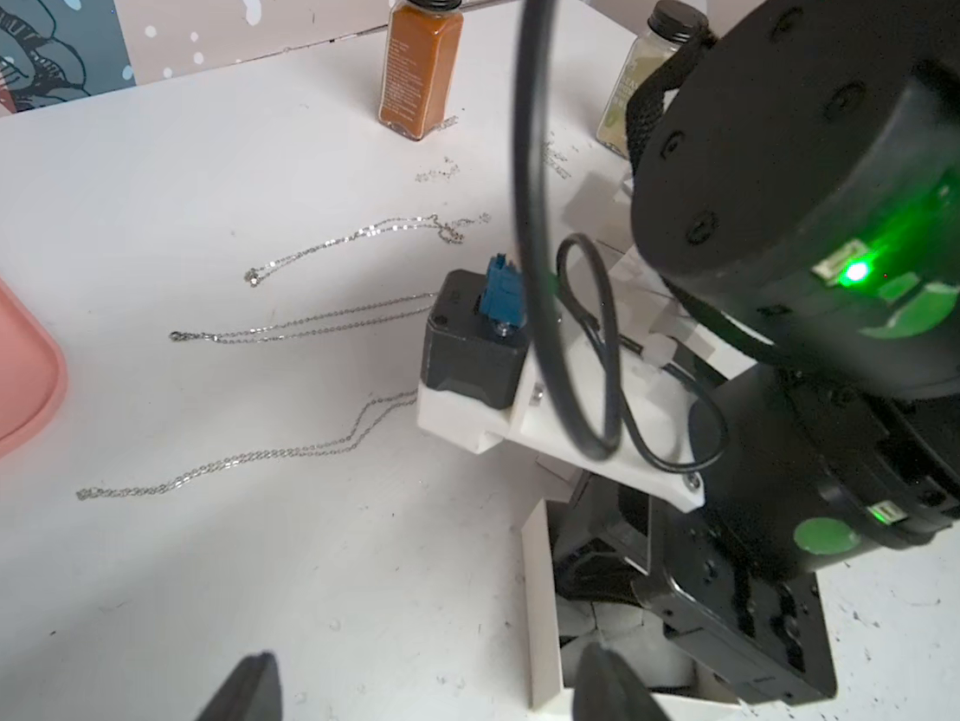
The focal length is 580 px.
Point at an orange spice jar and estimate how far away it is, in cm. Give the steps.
Location: (427, 19)
Edge pixels: (387, 43), (454, 56)
Size in pixels = sqrt((454 - 387)^2 + (56 - 43)^2) = 68 px
Actual size: about 4.9 cm
Depth = focal length * actual size / size in pixels = 580 * 4.9 / 68 = 41.8 cm
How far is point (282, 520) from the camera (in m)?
0.262
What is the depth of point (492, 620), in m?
0.252
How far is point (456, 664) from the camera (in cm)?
23.9
